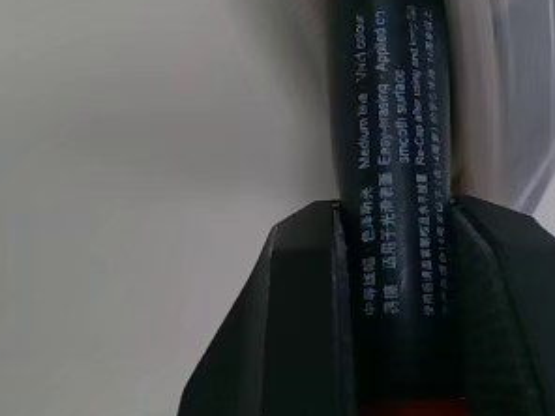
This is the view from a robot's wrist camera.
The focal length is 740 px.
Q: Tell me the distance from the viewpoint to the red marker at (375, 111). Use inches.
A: 3.6 in
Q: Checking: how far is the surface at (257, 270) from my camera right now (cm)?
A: 8.0 cm
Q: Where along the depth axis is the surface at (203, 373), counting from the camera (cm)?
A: 6.8 cm
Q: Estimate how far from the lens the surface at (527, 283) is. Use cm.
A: 7.1 cm
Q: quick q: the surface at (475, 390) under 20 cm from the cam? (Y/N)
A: Y
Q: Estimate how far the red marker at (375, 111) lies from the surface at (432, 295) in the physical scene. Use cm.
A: 2.4 cm
